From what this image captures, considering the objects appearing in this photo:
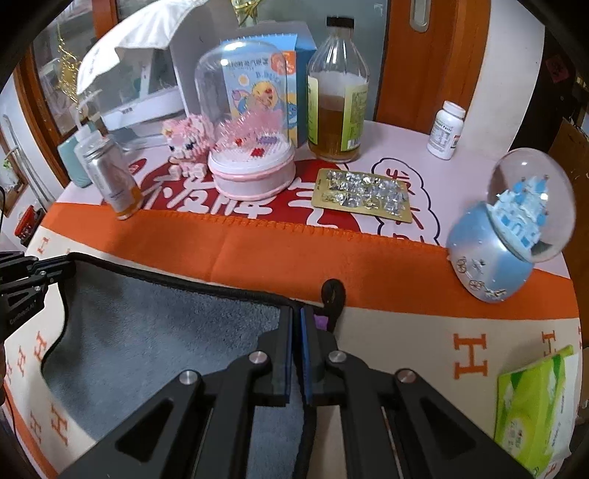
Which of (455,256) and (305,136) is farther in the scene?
(305,136)

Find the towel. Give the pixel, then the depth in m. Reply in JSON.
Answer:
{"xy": [158, 332], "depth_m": 0.161}

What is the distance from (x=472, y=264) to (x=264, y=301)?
0.186 meters

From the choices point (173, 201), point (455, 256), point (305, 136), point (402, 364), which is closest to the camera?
point (402, 364)

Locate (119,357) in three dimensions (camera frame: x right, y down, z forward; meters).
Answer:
(-0.165, 0.097, 0.145)

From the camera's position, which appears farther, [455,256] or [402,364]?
[455,256]

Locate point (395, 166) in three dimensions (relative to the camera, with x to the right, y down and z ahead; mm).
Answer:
(145, -128, 289)

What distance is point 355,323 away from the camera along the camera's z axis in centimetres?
17.3

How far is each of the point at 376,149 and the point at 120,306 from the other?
0.399m

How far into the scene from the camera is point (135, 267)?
20.4 cm

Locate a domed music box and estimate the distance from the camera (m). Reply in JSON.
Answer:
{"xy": [250, 125], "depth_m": 0.212}

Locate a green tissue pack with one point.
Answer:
[534, 402]

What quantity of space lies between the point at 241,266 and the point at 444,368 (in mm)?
208

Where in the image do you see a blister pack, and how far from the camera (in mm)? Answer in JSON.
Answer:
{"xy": [363, 195], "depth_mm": 245}

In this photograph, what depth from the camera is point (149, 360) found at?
14.8 centimetres

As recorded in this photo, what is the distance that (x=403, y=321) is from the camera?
172 mm

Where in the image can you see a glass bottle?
(339, 96)

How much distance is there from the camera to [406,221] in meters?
0.228

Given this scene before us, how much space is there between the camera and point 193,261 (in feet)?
0.680

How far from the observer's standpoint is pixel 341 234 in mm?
222

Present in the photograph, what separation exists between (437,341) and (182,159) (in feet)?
1.188

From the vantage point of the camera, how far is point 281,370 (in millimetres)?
71

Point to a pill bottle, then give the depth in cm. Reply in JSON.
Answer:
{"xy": [445, 129], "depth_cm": 26.4}
